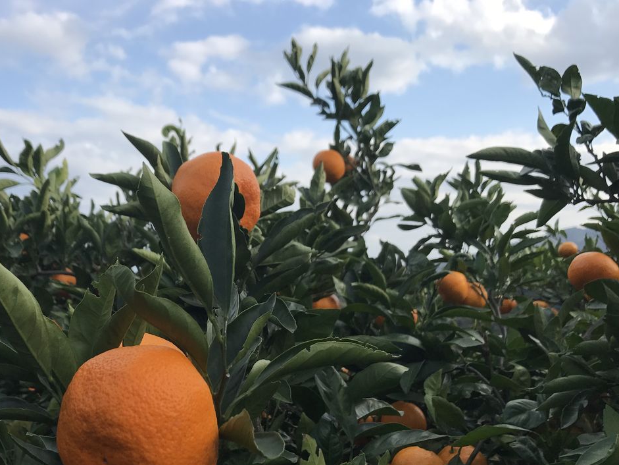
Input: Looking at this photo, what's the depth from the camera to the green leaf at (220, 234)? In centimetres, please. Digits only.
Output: 40.1
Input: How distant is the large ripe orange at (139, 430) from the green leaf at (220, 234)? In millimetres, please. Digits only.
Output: 100
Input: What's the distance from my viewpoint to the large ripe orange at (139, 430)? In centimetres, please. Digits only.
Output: 37.5
